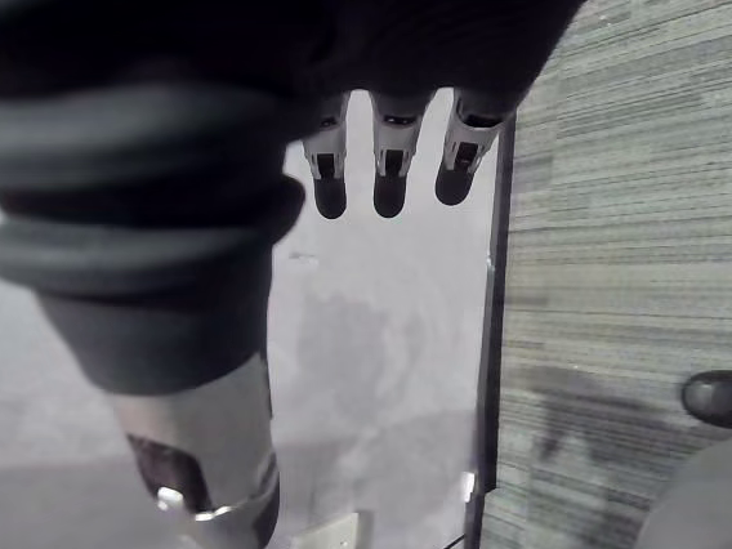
point (x=197, y=373) depth value: 7.6 cm.
point (x=665, y=282) distance from lens: 57.2 cm.
point (x=295, y=166) depth (from camera): 36.0 cm.
depth order point (x=568, y=52) vs point (x=130, y=393) - farther: Point (x=568, y=52).
